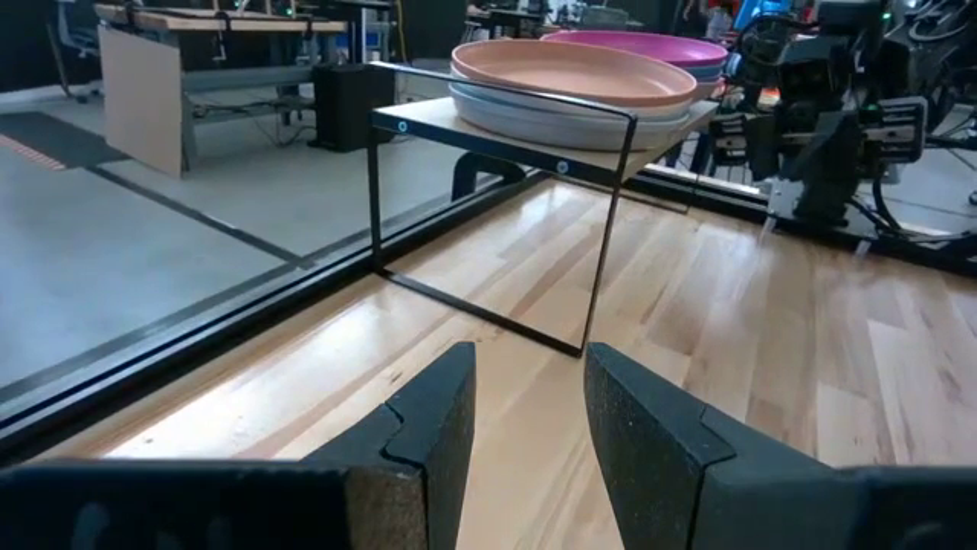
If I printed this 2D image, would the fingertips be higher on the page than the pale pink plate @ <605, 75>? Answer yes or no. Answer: no
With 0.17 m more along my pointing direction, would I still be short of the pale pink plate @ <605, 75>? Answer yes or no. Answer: yes
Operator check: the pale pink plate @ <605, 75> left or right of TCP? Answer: right
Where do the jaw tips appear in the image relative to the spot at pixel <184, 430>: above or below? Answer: above
